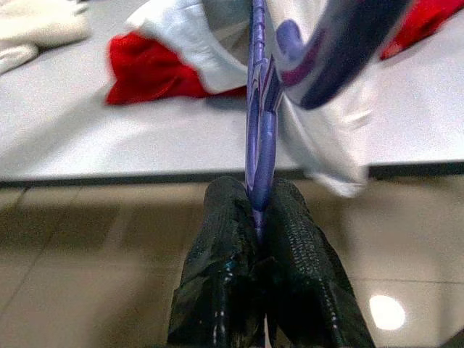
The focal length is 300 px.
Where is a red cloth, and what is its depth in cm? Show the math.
Position in the image: (150, 72)
Endpoints: (154, 40), (159, 98)
Size in pixels = √((159 − 154)² + (98 − 40)²) = 58 px
Actual size ≈ 6.2 cm
Distance from the camera = focal length × actual size ÷ size in pixels = 300 × 6.2 ÷ 58 = 32.1 cm
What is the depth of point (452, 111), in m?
0.25
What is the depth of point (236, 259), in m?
0.06
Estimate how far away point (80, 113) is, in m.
0.35
